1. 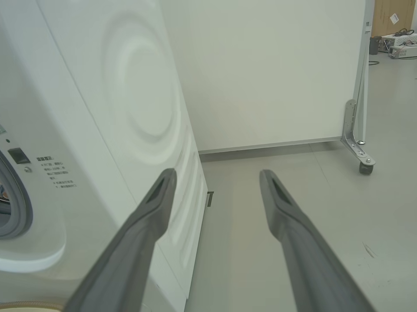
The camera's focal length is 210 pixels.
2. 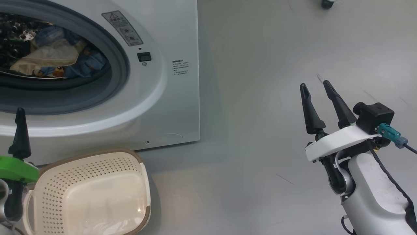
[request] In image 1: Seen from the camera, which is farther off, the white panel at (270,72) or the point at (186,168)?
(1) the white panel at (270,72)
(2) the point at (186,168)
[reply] 1
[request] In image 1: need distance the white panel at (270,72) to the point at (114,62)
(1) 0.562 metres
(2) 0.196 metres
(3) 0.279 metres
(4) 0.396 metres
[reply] 1
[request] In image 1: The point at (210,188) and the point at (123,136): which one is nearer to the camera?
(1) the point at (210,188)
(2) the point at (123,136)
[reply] 2
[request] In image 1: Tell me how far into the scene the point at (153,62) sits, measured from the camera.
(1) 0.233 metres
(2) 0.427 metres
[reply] 2
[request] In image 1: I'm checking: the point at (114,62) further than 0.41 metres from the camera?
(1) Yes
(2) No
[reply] 2
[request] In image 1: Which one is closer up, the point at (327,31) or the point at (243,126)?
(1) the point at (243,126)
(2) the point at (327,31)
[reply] 2
